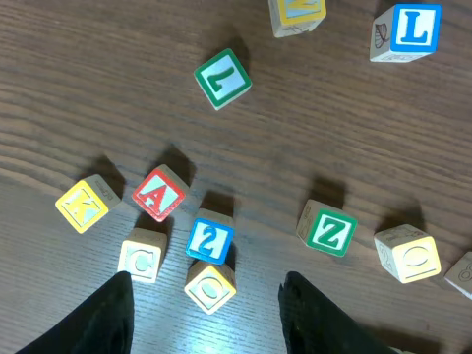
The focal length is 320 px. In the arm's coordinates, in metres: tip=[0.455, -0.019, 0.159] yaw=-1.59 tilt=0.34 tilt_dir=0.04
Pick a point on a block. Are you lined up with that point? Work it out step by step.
Block: at (405, 29)
Going straight down, the gripper lands at: (207, 196)
Offset right in the picture ≈ 0.129 m
Offset up in the picture ≈ 0.119 m
Picture right, in the arm's axes = (cos(yaw), sin(yaw)) = (cos(-1.59), sin(-1.59)) = (-0.019, -1.000)
Picture up, in the arm's axes = (-sin(yaw), cos(yaw)) = (1.000, -0.019)
Move = offset right · picture right + offset up · picture up = 0.129 · (-0.019, -1.000) + 0.119 · (1.000, -0.019) = (0.117, -0.131) m
Goal = tip + move = (0.455, -0.019) + (0.117, -0.131) = (0.572, -0.150) m
Length of the move = √(0.117² + (-0.131)²) = 0.176 m
Lined up (within 0.02 m)? 0.176 ≥ 0.02, so no
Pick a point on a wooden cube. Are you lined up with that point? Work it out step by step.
Wooden cube: at (144, 247)
Going straight down, the gripper lands at: (207, 196)
Offset right in the picture ≈ -0.046 m
Offset up in the picture ≈ -0.034 m
Picture right, in the arm's axes = (cos(yaw), sin(yaw)) = (cos(-1.59), sin(-1.59)) = (-0.019, -1.000)
Picture up, in the arm's axes = (-sin(yaw), cos(yaw)) = (1.000, -0.019)
Move = offset right · picture right + offset up · picture up = -0.046 · (-0.019, -1.000) + (-0.034) · (1.000, -0.019) = (-0.033, 0.047) m
Goal = tip + move = (0.455, -0.019) + (-0.033, 0.047) = (0.422, 0.028) m
Length of the move = √((-0.033)² + 0.047²) = 0.057 m
Lined up (within 0.02 m)? 0.057 ≥ 0.02, so no
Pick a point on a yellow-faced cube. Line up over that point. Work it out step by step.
Yellow-faced cube: at (405, 245)
Going straight down, the gripper lands at: (207, 196)
Offset right in the picture ≈ 0.143 m
Offset up in the picture ≈ -0.027 m
Picture right, in the arm's axes = (cos(yaw), sin(yaw)) = (cos(-1.59), sin(-1.59)) = (-0.019, -1.000)
Picture up, in the arm's axes = (-sin(yaw), cos(yaw)) = (1.000, -0.019)
Move = offset right · picture right + offset up · picture up = 0.143 · (-0.019, -1.000) + (-0.027) · (1.000, -0.019) = (-0.030, -0.142) m
Goal = tip + move = (0.455, -0.019) + (-0.030, -0.142) = (0.425, -0.161) m
Length of the move = √((-0.030)² + (-0.142)²) = 0.145 m
Lined up before the move (within 0.02 m)? 0.145 ≥ 0.02, so no
